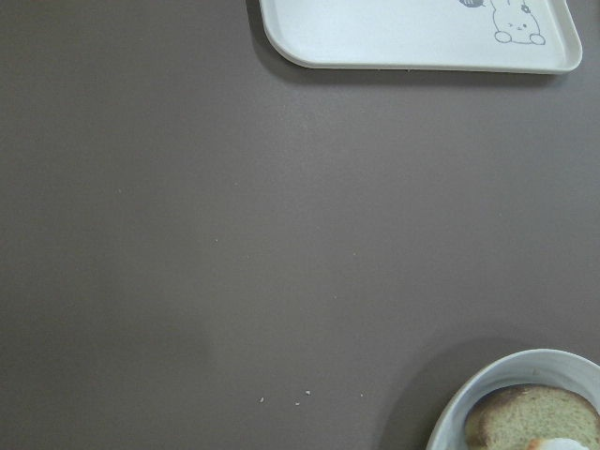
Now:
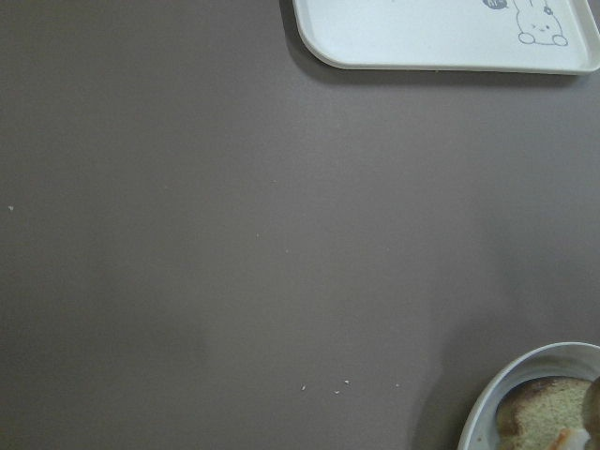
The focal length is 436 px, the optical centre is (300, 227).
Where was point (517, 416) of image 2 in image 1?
[486, 427]
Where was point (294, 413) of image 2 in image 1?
[253, 426]
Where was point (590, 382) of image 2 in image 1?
[562, 390]
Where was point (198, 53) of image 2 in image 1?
[158, 52]
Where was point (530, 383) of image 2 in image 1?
[500, 392]
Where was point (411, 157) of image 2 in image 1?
[380, 158]
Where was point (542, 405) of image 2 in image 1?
[511, 415]
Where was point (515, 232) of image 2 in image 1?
[487, 236]
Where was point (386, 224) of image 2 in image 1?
[353, 228]
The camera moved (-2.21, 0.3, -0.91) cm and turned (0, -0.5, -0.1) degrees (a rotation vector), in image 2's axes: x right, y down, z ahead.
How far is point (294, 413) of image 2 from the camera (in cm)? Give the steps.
Same point in image 1: (253, 426)
Lens distortion: small
Corrected for the turn = (253, 426) rotated by (0, 0.5, 0.1) degrees = (256, 426)
Parallax in x = 256 - 294 = -38 px
Pixels from centre = 256 - 300 = -44 px
Depth = (focal length * move right - pixels from centre * move ahead) / parallax = (436 * (-2.21) - (-44) * (-0.91)) / (-38) = (-963.56 - 40.04) / (-38) = -1003.6 / (-38) = 26.4 cm
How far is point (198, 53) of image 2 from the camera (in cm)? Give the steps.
Same point in image 1: (158, 52)
Lens distortion: small
Corrected for the turn = (158, 52) rotated by (0, 0.5, 0.1) degrees = (163, 52)
Parallax in x = 163 - 198 = -35 px
Pixels from centre = 163 - 300 = -137 px
Depth = (focal length * move right - pixels from centre * move ahead) / parallax = (436 * (-2.21) - (-137) * (-0.91)) / (-35) = (-963.56 - 124.67) / (-35) = -1088.23 / (-35) = 31.1 cm
